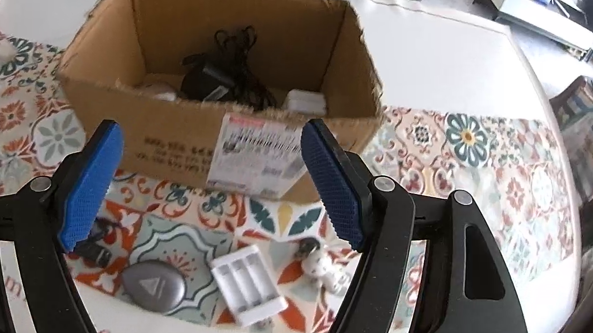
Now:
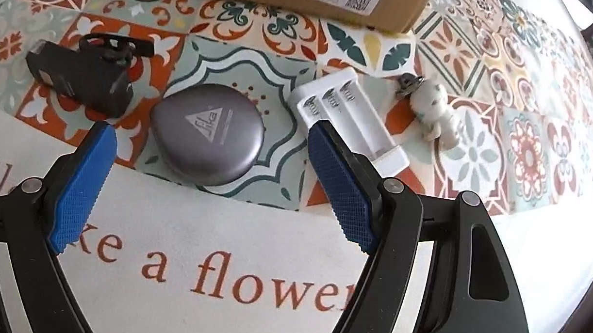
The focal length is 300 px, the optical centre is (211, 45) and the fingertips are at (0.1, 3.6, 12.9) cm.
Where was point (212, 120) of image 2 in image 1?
[153, 284]
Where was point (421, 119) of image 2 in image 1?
[308, 275]
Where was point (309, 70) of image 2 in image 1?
[227, 240]
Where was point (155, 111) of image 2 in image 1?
[122, 274]
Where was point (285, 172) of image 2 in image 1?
[203, 304]
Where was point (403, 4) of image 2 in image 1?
[307, 193]
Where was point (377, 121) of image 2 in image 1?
[270, 279]
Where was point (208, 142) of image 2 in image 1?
[151, 295]
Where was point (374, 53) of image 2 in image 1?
[285, 221]
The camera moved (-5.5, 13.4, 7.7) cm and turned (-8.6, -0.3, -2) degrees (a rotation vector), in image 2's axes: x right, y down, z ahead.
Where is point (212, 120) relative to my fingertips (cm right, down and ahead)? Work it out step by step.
Match in image 1: (153, 284)
Lens distortion: too large to triangulate
Depth ≈ 14.3 cm
Right of the camera = (x - centre x) × depth / focal length = (212 - 211) × 14.3 / 300 = 0.0 cm
Down from the camera = (y - centre y) × depth / focal length = (120 - 45) × 14.3 / 300 = 3.6 cm
From the fingertips = (right, down, depth) - fingertips = (0.0, 3.6, 14.3) - (0.1, 3.6, 12.9) = (-0.1, 0.0, 1.4) cm
Would the fingertips close on that exact spot? maybe
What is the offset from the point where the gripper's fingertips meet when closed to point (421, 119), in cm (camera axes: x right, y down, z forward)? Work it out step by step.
Match in image 1: (308, 275)
Lens distortion: too large to triangulate
Depth ≈ 15.8 cm
Right of the camera ≈ 13.9 cm
Down from the camera ≈ 4.9 cm
From the fingertips = (right, down, depth) - fingertips = (13.9, 4.9, 15.8) - (0.1, 3.6, 12.9) = (13.8, 1.3, 2.9) cm
Would the fingertips close on that exact spot? no
